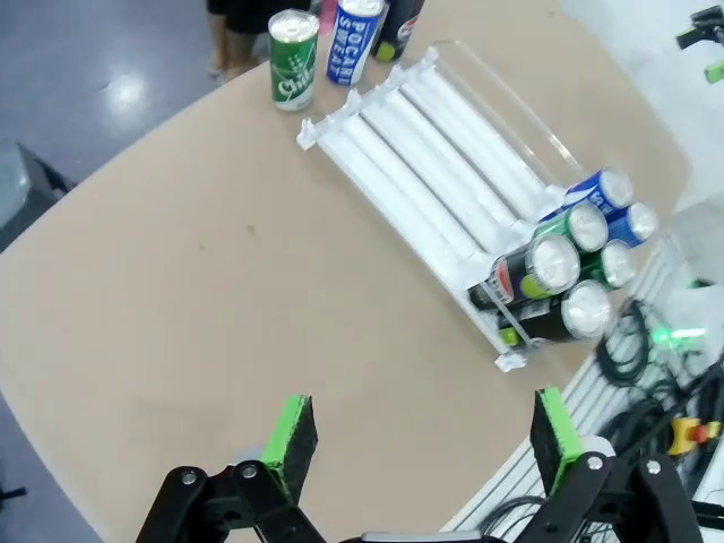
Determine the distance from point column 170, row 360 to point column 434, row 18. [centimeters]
around 63.5cm

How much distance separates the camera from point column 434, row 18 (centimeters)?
around 58.0cm

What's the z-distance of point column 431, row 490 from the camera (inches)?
around 16.7in

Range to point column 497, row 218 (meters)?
around 0.505m

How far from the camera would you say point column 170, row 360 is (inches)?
around 15.7in

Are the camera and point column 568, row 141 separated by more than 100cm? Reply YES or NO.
NO

